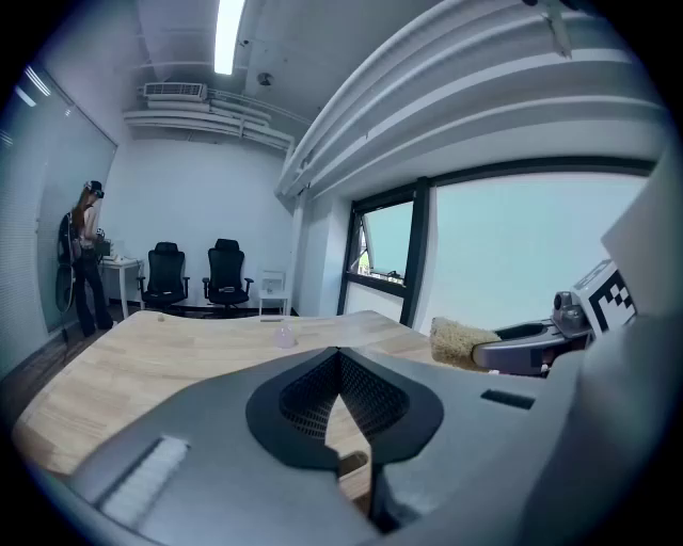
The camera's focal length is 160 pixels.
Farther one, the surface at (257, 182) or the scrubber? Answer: surface at (257, 182)
